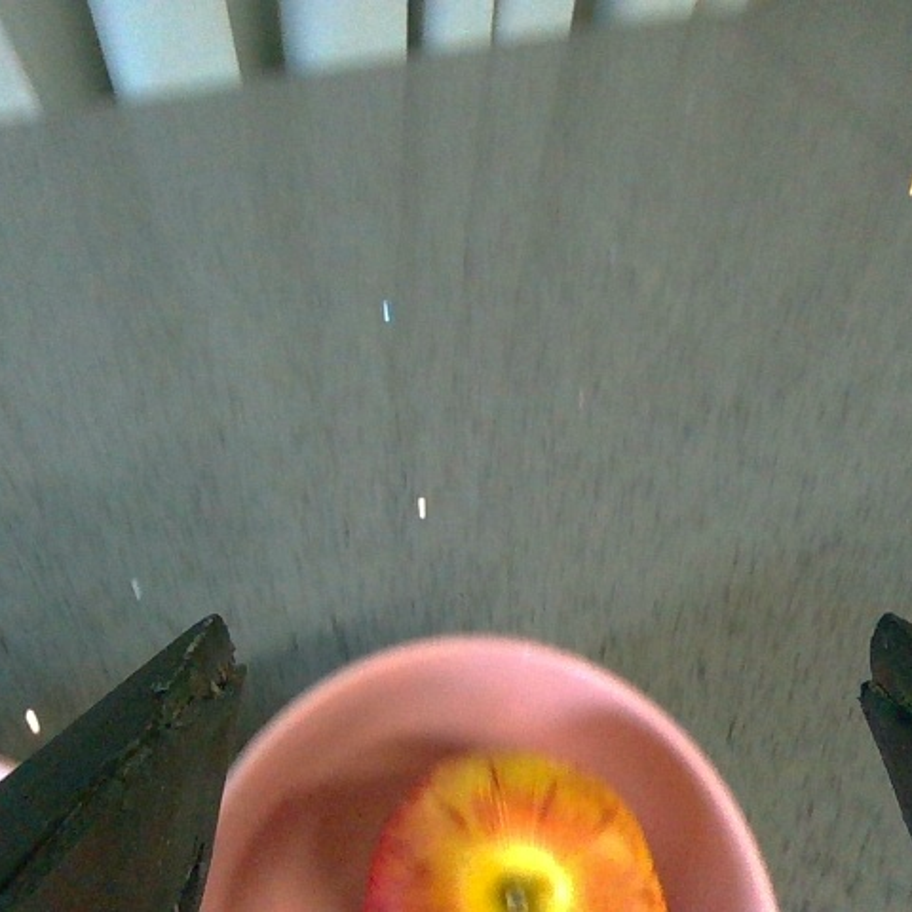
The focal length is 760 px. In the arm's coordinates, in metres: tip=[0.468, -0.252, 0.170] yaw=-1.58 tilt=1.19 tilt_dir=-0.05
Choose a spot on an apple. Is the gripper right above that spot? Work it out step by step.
Apple: pixel (502, 831)
Where the gripper would land: (467, 791)
Gap right in the picture: about 0.007 m
Gap up in the picture: about -0.008 m
Picture right, in the arm's axes = (cos(yaw), sin(yaw)) = (cos(-1.58), sin(-1.58)) = (-0.009, -1.000)
Picture up, in the arm's axes = (-sin(yaw), cos(yaw)) = (1.000, -0.009)
Move = gap right * picture right + gap up * picture up = 0.007 * (-0.009, -1.000) + (-0.008) * (1.000, -0.009) = (-0.008, -0.007) m
New position = tip + move = (0.468, -0.252) + (-0.008, -0.007) = (0.460, -0.259) m
Length of the move = sqrt((-0.008)^2 + (-0.007)^2) = 0.011 m
Lined up (within 0.02 m)? 0.011 < 0.02, so yes
